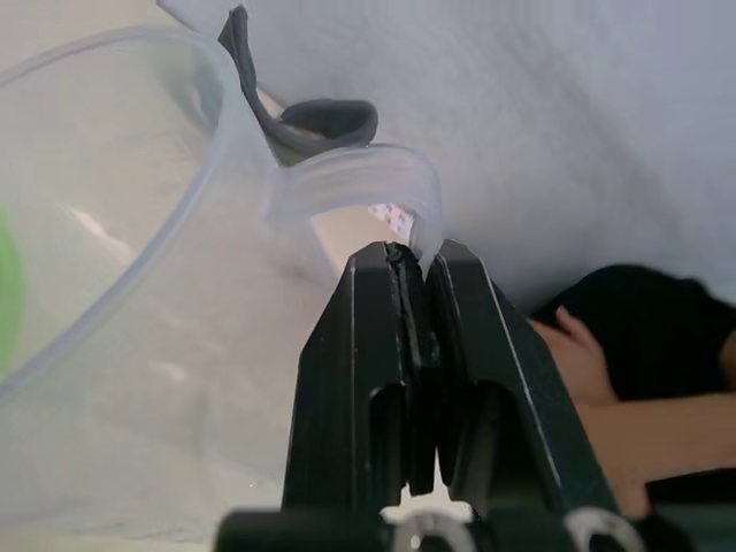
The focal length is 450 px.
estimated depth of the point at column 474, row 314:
6 cm
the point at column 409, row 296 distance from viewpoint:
7 cm
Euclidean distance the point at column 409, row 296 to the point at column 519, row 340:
2 cm
